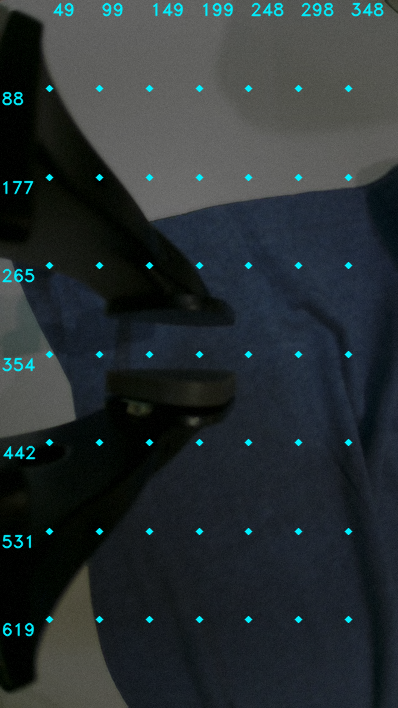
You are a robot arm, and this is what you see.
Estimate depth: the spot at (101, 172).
62 mm
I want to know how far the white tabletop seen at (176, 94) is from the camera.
190 mm
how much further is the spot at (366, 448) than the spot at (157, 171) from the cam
31 mm
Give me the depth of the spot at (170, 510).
202 mm
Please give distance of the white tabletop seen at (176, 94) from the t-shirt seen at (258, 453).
244 mm
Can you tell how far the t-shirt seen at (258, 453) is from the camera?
213 mm
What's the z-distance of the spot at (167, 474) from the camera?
200 mm
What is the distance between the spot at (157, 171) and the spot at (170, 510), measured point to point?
221 mm
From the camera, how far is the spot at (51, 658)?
196 mm
